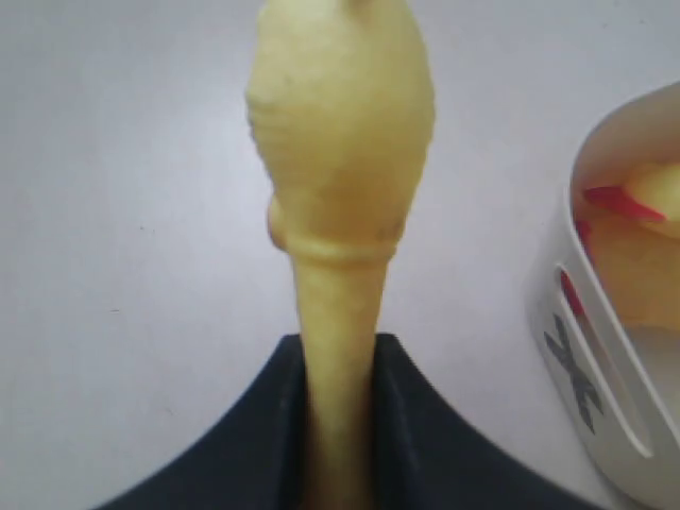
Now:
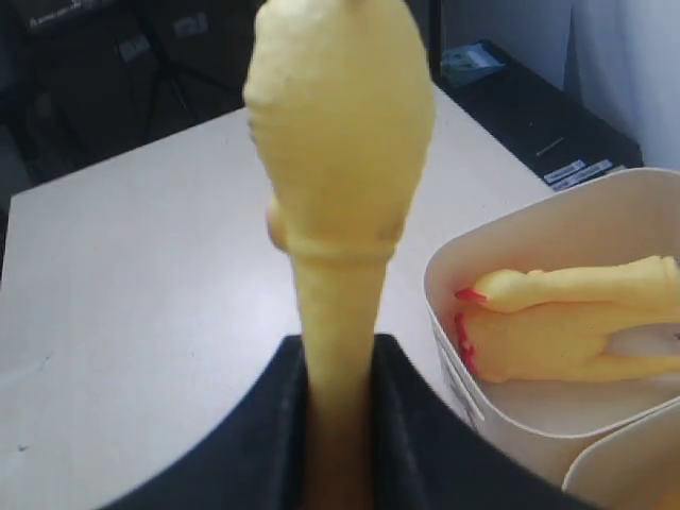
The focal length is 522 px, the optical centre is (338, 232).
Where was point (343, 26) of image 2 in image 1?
moved
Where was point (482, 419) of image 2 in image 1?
[648, 458]
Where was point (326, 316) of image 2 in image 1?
moved
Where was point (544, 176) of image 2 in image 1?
out of view
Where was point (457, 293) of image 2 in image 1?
[592, 197]
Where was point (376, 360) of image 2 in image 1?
on the gripper
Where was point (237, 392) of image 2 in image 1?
[211, 296]
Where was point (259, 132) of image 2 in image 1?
moved
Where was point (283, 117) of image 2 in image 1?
moved
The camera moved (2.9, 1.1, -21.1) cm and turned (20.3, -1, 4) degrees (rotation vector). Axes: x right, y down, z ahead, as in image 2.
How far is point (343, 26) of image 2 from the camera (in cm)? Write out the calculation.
Same point in image 1: it moved, so can't triangulate
Depth ≈ 8.4 cm
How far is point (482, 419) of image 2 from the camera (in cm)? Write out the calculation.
Same point in image 1: (648, 458)
Lens distortion: small
With the camera's turn undone = (648, 458) rotated by (-20.3, 1, -4) degrees = (770, 704)
Shift in x = 770 - 482 = 288 px
Pixels from centre = 770 - 338 = 432 px
Depth = (focal length * move right - pixels from centre * move ahead) / shift = (522 * 2.9 - 432 * (-21.1)) / 288 = (1513.8 - (-9115.2)) / 288 = 10629 / 288 = 36.9 cm
